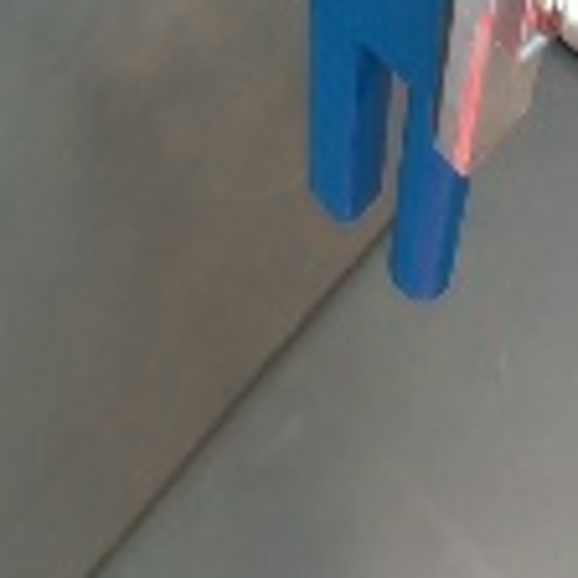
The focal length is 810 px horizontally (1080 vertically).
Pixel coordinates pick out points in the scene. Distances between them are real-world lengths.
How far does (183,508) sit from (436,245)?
0.27 m

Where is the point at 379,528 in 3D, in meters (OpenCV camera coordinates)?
(0.044, 0.087, 0.401)

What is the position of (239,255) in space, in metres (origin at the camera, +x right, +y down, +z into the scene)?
(-0.025, -0.014, 0.420)

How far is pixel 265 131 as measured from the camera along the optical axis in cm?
42.2

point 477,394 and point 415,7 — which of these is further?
point 477,394

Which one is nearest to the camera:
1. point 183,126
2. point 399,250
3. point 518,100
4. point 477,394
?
point 518,100

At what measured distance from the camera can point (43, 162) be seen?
36.8 cm

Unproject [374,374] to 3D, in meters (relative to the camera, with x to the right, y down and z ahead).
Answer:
(0.046, 0.034, 0.436)

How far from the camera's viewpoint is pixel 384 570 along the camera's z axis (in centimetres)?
39.3

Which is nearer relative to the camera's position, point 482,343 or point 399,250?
point 399,250

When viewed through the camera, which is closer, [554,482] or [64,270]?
[64,270]

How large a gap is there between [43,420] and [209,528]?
8.9cm

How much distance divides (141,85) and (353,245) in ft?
0.45

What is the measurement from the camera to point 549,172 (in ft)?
1.59

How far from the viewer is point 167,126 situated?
1.298 feet

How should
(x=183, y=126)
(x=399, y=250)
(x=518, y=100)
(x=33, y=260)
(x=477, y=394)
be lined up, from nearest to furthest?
(x=518, y=100)
(x=399, y=250)
(x=33, y=260)
(x=183, y=126)
(x=477, y=394)

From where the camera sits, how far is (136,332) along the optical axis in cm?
39.6

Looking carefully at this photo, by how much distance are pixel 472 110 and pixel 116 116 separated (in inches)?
11.27

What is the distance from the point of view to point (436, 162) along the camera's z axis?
0.16 metres

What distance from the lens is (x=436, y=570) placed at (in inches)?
15.43

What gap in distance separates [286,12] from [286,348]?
5.32 inches

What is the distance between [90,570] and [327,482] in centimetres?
11.7

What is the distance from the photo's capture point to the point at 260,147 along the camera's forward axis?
421mm
